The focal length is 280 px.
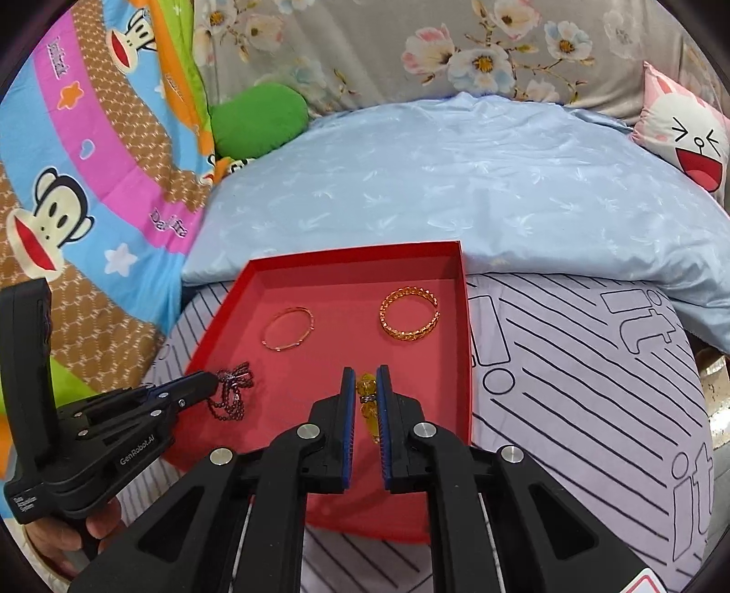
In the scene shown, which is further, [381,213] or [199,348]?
[381,213]

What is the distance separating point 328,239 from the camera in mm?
325

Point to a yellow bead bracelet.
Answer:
(368,402)

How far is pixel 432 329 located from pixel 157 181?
597mm

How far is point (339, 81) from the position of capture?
724 mm

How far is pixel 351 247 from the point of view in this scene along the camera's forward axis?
306mm

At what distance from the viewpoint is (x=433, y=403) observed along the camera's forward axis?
0.202m

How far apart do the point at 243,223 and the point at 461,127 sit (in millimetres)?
533

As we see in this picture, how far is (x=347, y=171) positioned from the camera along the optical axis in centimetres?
45.8

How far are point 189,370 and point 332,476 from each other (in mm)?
223

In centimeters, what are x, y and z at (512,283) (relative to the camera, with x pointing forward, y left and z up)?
(25.6, -14.6, 2.3)

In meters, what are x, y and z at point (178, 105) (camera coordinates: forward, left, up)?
(0.482, 0.504, 0.540)

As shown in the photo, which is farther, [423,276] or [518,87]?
[518,87]

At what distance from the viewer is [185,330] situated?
0.334 m

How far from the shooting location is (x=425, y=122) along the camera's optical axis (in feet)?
2.002

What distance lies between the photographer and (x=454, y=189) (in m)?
0.341

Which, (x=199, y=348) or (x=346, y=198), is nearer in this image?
(x=199, y=348)

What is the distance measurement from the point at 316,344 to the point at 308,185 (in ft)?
1.033
